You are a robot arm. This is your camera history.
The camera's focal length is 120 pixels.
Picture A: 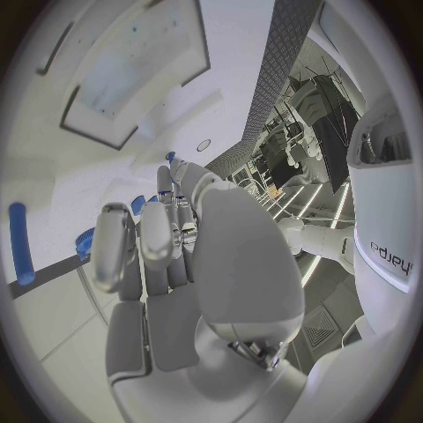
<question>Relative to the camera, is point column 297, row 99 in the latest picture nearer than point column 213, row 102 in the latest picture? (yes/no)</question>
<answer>no</answer>
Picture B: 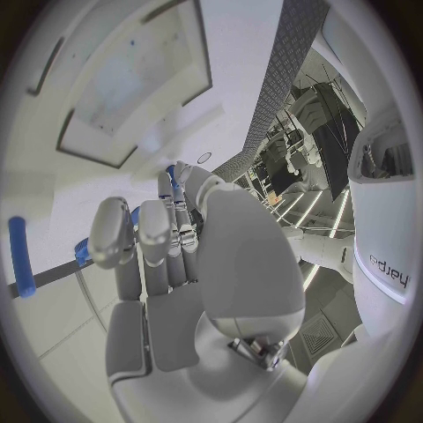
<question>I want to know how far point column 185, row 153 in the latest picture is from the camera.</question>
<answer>It's 12.7 centimeters away.</answer>
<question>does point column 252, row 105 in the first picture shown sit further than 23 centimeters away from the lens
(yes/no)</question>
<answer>no</answer>
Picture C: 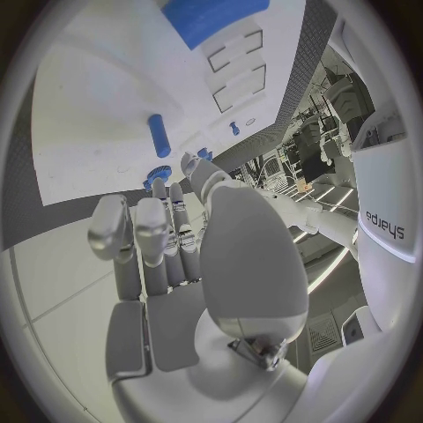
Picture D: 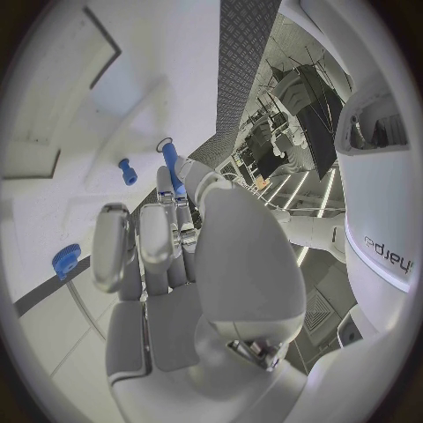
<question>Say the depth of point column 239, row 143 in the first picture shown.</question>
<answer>Looks like 26.7 centimeters.</answer>
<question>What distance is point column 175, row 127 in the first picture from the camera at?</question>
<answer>About 10.0 centimeters from the camera.</answer>
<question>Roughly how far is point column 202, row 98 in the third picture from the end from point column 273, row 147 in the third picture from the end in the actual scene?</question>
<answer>Close to 214.0 centimeters.</answer>
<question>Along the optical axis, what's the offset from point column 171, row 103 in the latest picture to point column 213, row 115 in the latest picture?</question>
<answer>Looks like 7.4 centimeters.</answer>
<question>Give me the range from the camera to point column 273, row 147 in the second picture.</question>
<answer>That's 171.3 centimeters.</answer>
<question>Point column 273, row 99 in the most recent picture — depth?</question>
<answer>Somewhere near 160.7 centimeters.</answer>
